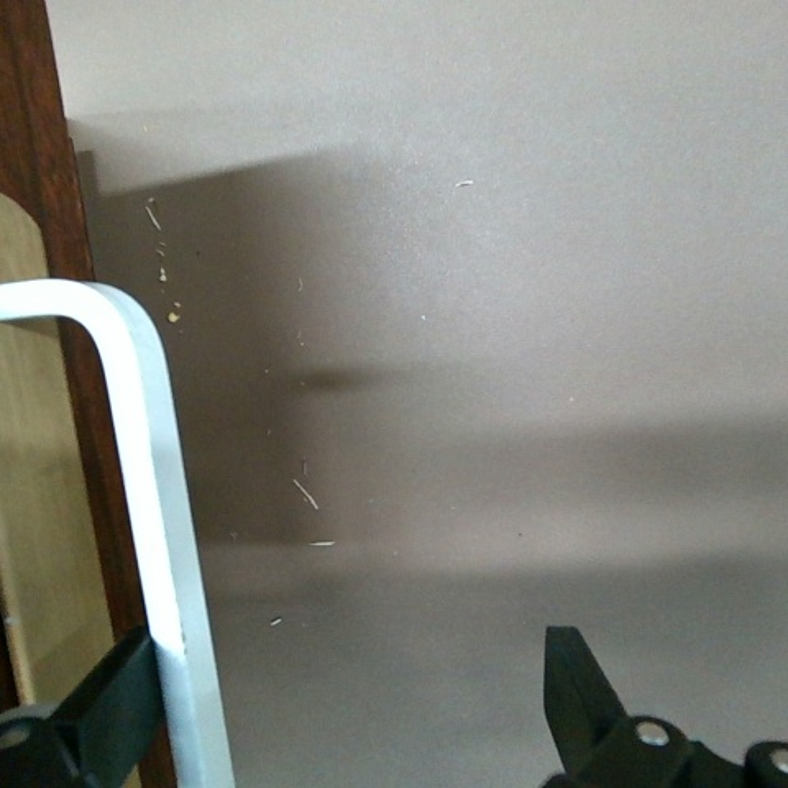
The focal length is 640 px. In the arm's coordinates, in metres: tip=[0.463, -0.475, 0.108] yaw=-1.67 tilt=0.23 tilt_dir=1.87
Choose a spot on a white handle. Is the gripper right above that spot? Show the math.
White handle: pixel (158, 491)
Going straight down, the gripper lands at: (430, 499)
Offset right in the picture ≈ -0.031 m
Offset up in the picture ≈ 0.050 m
Picture right, in the arm's axes = (cos(yaw), sin(yaw)) = (cos(-1.67), sin(-1.67)) = (-0.099, -0.995)
Picture up, in the arm's axes = (-sin(yaw), cos(yaw)) = (0.995, -0.099)
Move = offset right × picture right + offset up × picture up = -0.031 × (-0.099, -0.995) + 0.050 × (0.995, -0.099) = (0.053, 0.026) m
New position = tip + move = (0.463, -0.475) + (0.053, 0.026) = (0.516, -0.449) m
Distance to move = √(0.053² + 0.026²) = 0.059 m
Lined up (within 0.02 m)? 0.059 ≥ 0.02, so no
